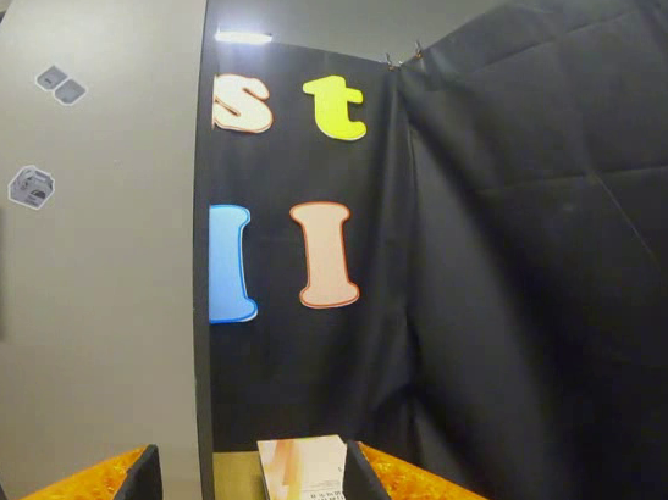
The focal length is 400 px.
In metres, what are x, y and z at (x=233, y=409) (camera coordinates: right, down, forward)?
(-0.246, 0.468, 0.906)

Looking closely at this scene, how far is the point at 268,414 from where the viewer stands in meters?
0.951

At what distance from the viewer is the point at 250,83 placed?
41.81 inches

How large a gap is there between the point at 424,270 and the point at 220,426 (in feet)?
2.476

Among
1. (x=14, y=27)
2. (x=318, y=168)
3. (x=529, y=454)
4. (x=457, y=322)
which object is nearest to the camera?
(x=14, y=27)

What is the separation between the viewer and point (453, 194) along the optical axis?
1044 mm

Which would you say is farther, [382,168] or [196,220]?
[382,168]

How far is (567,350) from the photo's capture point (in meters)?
0.685

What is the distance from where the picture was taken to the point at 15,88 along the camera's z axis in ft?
0.993

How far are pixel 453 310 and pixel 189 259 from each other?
798mm

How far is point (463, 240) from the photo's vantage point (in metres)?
1.002

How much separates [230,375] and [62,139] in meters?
0.767

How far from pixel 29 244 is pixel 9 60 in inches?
10.82

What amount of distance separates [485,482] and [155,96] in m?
1.102

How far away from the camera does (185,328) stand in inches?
15.12

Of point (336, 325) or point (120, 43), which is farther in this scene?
point (336, 325)

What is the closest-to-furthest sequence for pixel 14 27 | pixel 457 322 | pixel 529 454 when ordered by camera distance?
1. pixel 14 27
2. pixel 529 454
3. pixel 457 322

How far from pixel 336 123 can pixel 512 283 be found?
73.9cm

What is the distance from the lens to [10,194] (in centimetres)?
30.5

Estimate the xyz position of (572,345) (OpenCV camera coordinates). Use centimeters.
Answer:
(50.4, 20.0, 67.7)

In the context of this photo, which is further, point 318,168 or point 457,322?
point 318,168

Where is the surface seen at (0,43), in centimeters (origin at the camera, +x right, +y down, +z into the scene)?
(-38.2, -31.9, 28.4)

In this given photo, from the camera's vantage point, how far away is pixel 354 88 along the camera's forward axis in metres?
1.234
